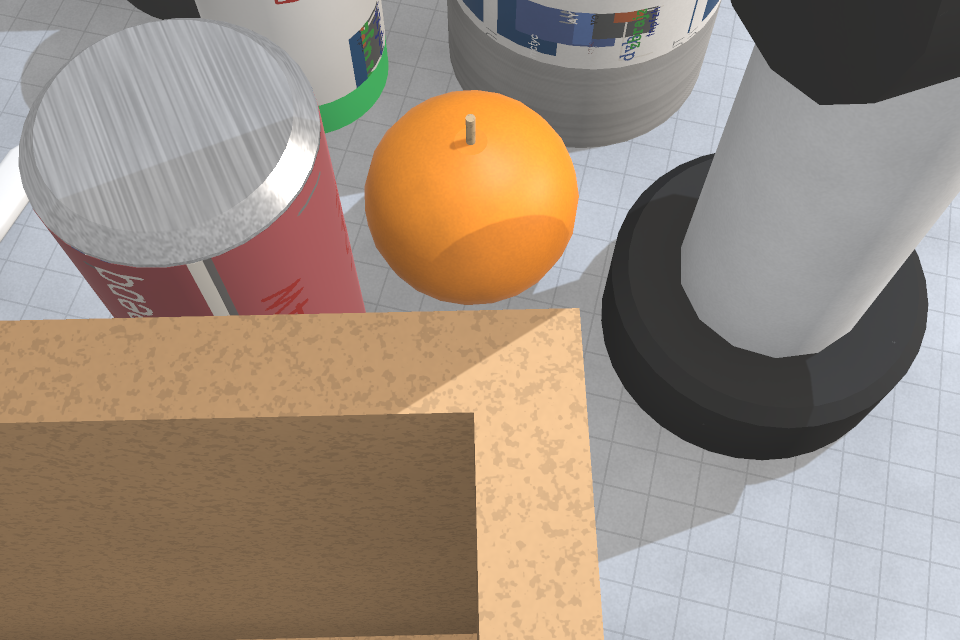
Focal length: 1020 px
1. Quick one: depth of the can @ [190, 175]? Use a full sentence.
The can @ [190, 175] appears at a camera distance of 6.8 inches.
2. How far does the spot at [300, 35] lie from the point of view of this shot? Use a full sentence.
The spot at [300, 35] sits 11.6 inches from the camera.
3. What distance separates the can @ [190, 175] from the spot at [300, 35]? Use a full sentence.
Measured in 3D, the distance from the can @ [190, 175] to the spot at [300, 35] is 5.3 inches.
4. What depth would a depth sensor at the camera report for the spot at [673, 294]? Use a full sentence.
The range from the camera to the spot at [673, 294] is 10.8 inches.
